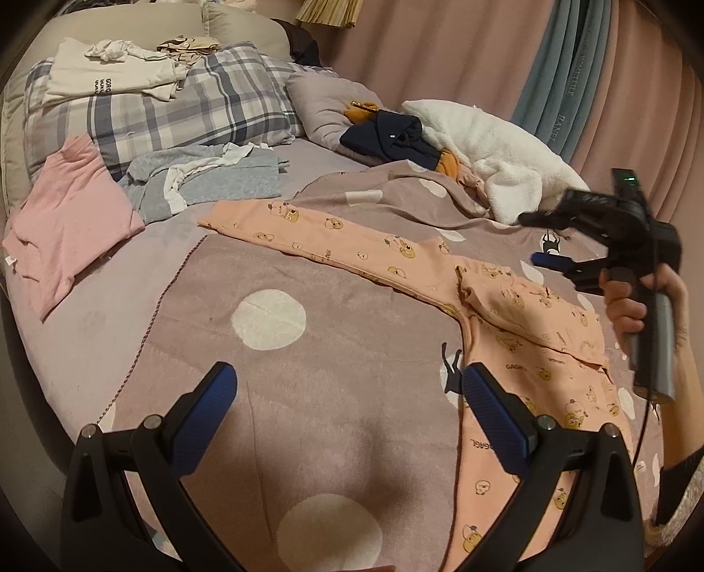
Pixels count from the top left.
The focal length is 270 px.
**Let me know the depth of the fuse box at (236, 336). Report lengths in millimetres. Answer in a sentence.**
I can't tell, because I don't see any fuse box.

